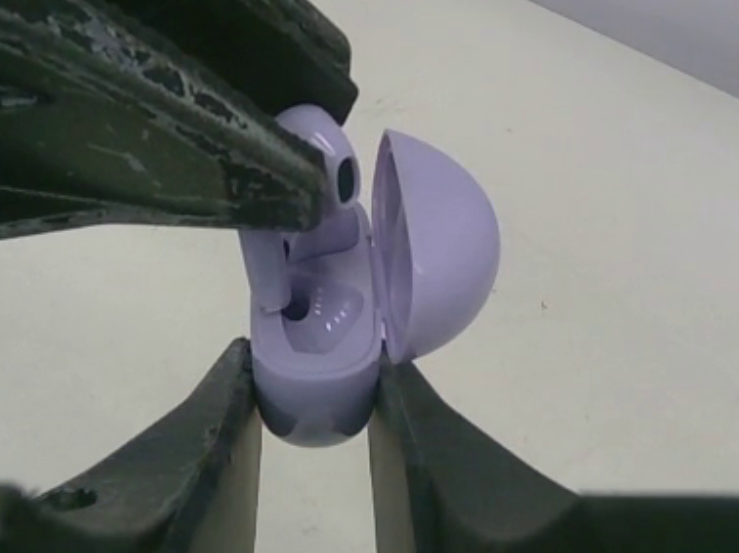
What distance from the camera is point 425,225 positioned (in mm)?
112

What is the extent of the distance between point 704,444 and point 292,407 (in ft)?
1.017

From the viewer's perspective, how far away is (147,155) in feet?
0.281

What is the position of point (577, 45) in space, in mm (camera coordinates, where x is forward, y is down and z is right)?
(653, -196, 176)

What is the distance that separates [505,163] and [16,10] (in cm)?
47.7

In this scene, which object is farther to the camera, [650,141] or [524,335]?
[650,141]

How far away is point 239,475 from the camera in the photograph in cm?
10.1

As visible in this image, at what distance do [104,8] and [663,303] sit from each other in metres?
0.408

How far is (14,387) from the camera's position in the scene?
0.372m

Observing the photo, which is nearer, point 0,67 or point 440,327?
point 0,67

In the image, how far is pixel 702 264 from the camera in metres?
0.459

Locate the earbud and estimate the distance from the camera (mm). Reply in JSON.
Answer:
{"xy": [337, 174], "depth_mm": 100}

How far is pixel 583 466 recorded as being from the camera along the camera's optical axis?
35.6cm

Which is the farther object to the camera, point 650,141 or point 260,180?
point 650,141

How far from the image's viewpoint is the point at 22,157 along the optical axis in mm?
88

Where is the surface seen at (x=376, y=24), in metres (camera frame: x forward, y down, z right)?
(0.671, -0.223, 0.005)

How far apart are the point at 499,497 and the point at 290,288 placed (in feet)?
0.185

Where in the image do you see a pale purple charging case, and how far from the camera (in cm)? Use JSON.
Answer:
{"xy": [327, 360], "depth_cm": 11.4}

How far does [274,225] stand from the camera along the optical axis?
99mm
